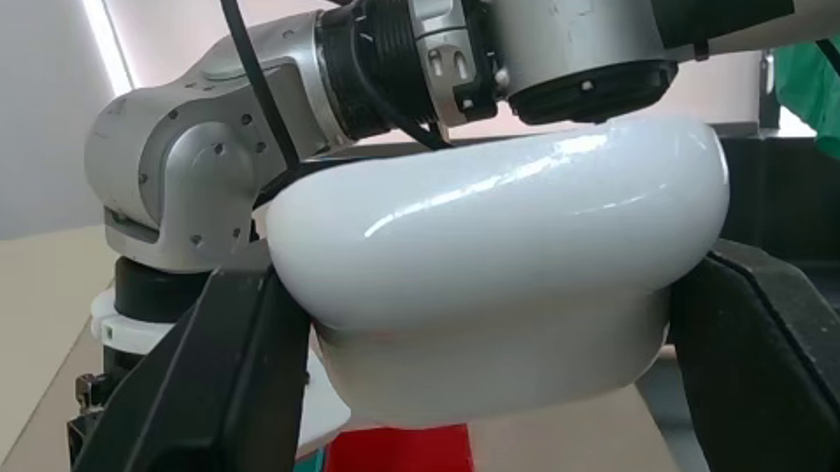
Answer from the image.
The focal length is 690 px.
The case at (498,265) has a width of 4.7 cm.
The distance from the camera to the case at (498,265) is 7.7 cm.
